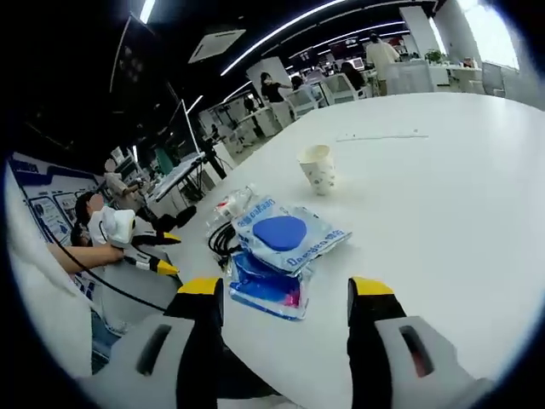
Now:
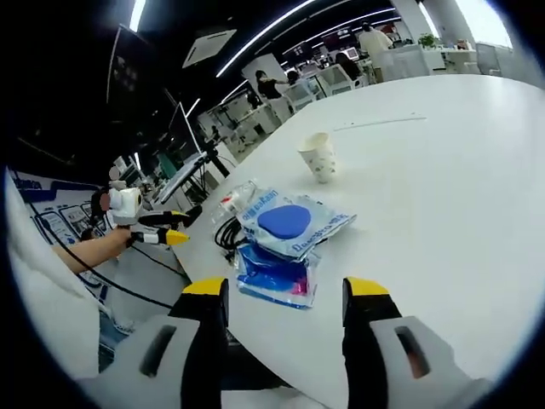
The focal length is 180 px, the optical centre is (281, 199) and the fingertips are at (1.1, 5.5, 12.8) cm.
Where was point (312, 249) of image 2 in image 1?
[306, 264]
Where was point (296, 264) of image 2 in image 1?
[290, 278]
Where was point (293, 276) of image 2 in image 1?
[286, 288]
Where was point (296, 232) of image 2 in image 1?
[292, 244]
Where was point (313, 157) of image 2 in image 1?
[313, 169]
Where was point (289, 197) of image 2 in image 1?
[285, 207]
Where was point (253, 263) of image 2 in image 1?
[246, 272]
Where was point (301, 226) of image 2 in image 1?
[296, 238]
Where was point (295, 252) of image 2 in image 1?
[289, 266]
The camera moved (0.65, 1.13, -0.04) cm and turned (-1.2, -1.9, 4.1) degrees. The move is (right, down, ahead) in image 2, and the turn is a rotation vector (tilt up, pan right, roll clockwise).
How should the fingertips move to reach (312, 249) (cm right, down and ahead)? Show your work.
In image 1: (306, 264)
Lens distortion: small
Without the rotation = (306, 264) rotated by (1.2, 1.9, -4.1) degrees = (316, 258)
Parallax in y = 258 − 249 = 9 px, too small to triangulate
Depth ≈ 18.3 cm
Right of the camera ≈ 3.3 cm
Down from the camera ≈ 5.3 cm
Offset = (right, down, depth) − fingertips = (3.3, 5.3, 18.3) − (1.1, 5.5, 12.8) = (2.2, -0.2, 5.5) cm
Is that point where the fingertips would close? no
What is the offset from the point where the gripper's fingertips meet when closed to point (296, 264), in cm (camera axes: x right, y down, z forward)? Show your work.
In image 1: (290, 278)
Lens distortion: small
Without the rotation = (290, 278) rotated by (1.2, 1.9, -4.1) degrees = (301, 273)
Parallax in y = 273 − 264 = 9 px, too small to triangulate
Depth ≈ 20.7 cm
Right of the camera ≈ 1.9 cm
Down from the camera ≈ 7.9 cm
Offset = (right, down, depth) − fingertips = (1.9, 7.9, 20.7) − (1.1, 5.5, 12.8) = (0.8, 2.4, 7.9) cm
Is that point where the fingertips would close? no
